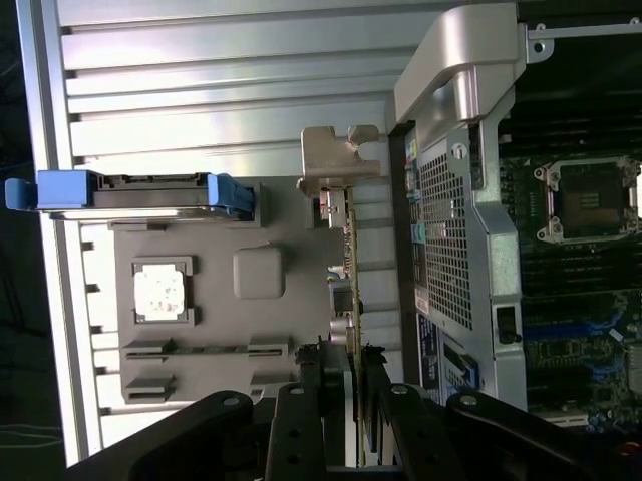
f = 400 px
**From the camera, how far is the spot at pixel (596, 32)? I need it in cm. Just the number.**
20.4

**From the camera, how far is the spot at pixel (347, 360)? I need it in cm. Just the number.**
13.7

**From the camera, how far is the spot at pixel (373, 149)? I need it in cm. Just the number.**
36.7

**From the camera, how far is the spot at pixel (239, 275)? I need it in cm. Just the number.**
22.9

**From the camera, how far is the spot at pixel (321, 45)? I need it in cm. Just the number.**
36.3

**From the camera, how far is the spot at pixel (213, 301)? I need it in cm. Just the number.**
36.8

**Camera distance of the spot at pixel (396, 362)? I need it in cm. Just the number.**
37.8

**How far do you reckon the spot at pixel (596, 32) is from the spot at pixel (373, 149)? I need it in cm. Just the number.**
19.0

